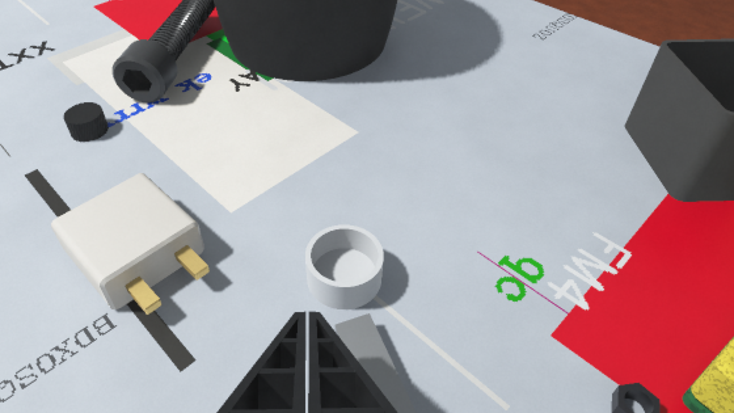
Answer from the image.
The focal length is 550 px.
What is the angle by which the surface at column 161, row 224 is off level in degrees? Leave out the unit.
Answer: 0
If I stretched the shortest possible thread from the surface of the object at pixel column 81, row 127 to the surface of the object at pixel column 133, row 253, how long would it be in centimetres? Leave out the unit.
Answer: 6
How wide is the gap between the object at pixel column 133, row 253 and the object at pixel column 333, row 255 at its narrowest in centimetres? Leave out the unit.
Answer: 4
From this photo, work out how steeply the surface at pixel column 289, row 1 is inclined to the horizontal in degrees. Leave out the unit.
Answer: 87
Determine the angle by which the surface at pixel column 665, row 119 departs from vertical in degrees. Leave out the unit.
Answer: 0
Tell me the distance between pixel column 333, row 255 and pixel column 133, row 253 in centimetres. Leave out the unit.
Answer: 8
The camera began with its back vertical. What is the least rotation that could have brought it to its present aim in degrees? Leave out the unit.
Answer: 47
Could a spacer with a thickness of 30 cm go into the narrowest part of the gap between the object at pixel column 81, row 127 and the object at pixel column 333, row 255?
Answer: nope
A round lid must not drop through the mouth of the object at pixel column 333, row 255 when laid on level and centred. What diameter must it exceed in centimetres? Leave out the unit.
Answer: 3
